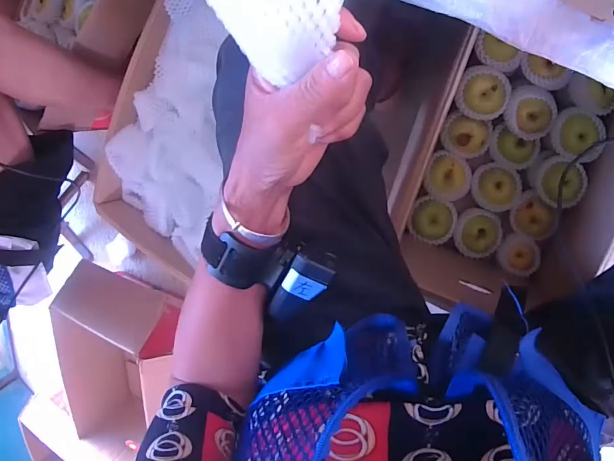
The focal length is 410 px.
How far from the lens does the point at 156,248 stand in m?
0.62

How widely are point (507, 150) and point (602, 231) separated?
224mm

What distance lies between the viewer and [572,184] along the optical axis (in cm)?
52.3

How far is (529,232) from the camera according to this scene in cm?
59.3

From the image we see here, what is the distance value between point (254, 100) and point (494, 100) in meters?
0.46

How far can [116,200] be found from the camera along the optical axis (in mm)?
635

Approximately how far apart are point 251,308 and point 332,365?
7.4cm

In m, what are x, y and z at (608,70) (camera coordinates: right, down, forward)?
(0.235, -0.131, 0.242)

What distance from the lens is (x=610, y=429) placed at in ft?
0.92

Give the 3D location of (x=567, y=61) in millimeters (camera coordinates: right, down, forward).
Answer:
(200, -136, 256)

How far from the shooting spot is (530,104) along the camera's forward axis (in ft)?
1.71

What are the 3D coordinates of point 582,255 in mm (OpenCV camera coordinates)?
(385, 39, 483)

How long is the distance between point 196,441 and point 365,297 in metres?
0.18

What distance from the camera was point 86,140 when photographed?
940 millimetres

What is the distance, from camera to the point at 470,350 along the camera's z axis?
0.31m

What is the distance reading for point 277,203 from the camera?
0.901 feet
